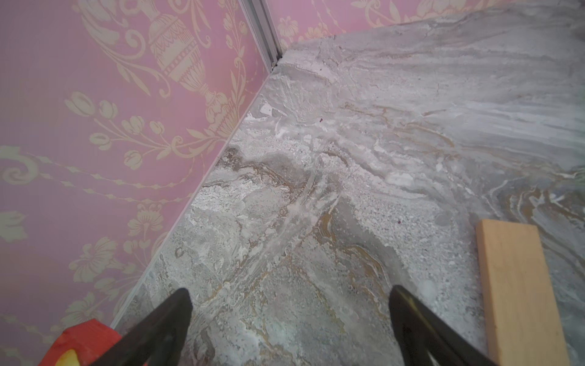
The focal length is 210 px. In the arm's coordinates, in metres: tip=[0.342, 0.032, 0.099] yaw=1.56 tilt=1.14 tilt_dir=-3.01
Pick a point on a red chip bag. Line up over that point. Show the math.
Red chip bag: pixel (83, 339)
Where the gripper would land: (323, 317)
Offset right in the image ≈ -0.202 m
Offset up in the image ≈ -0.013 m
Image right, in the arm's axes = (cos(yaw), sin(yaw)) = (cos(1.56), sin(1.56)) = (0.011, 1.000)
Image up, in the arm's axes = (-sin(yaw), cos(yaw)) = (-1.000, 0.011)
Move = offset right × image right + offset up × image up = -0.202 × (0.011, 1.000) + (-0.013) × (-1.000, 0.011) = (0.011, -0.202) m
Goal = tip + move = (0.342, 0.032) + (0.011, -0.202) = (0.353, -0.170) m
Length of the move = √(0.011² + (-0.202)²) = 0.202 m
Lined up already (within 0.02 m)? 0.202 ≥ 0.02, so no
